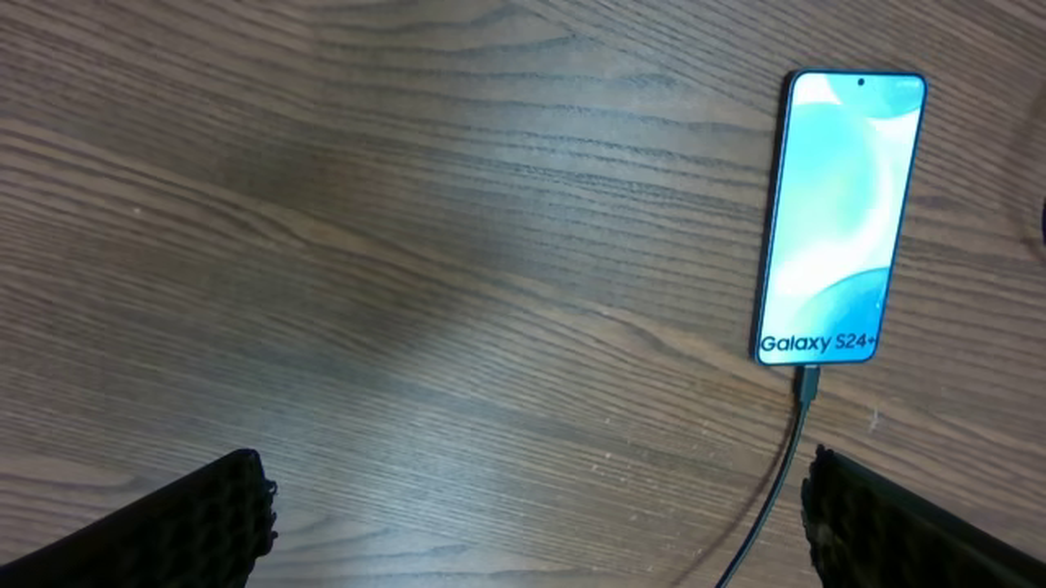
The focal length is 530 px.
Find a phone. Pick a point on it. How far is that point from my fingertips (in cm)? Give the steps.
Where the fingertips would meet: pixel (519, 482), depth ~ 9.5 cm
Phone: pixel (847, 139), depth ~ 27.2 cm
Forward = object depth - fingertip depth = 27.2 - 9.5 = 17.7 cm
Right of the fingertips ~ 16.8 cm
Down from the fingertips ~ -11.4 cm
Straight-line distance = sqrt(forward**2 + right**2 + down**2) = sqrt(17.7**2 + 16.8**2 + (-11.4)**2) = 26.9 cm
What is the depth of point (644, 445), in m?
0.313
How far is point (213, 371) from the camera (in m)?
0.269
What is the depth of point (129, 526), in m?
0.065
